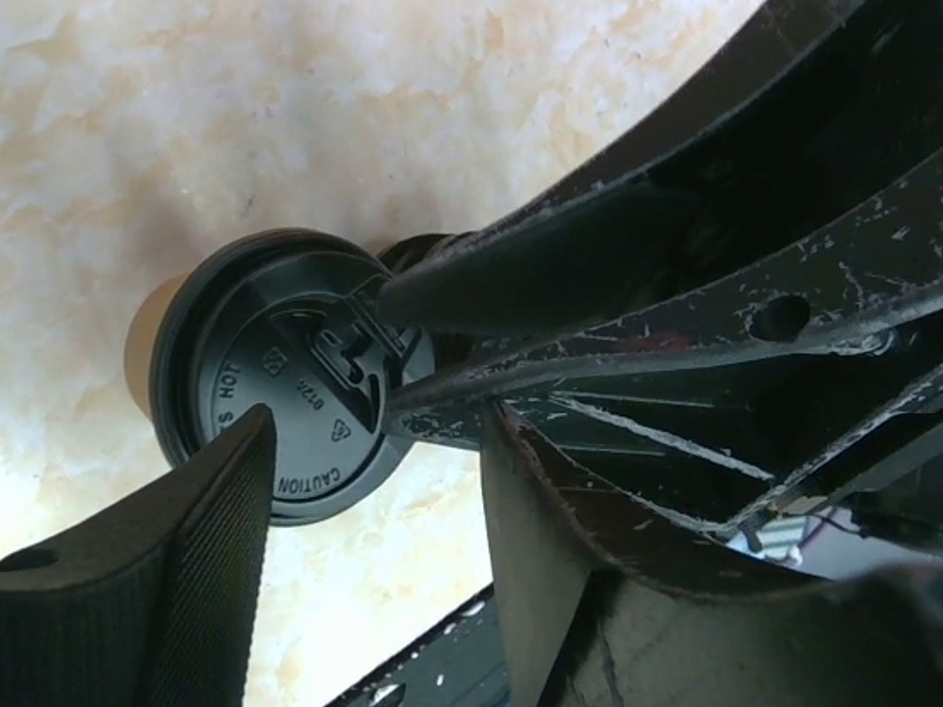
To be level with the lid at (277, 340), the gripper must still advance 4.8 centimetres.
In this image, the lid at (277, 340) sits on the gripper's left.
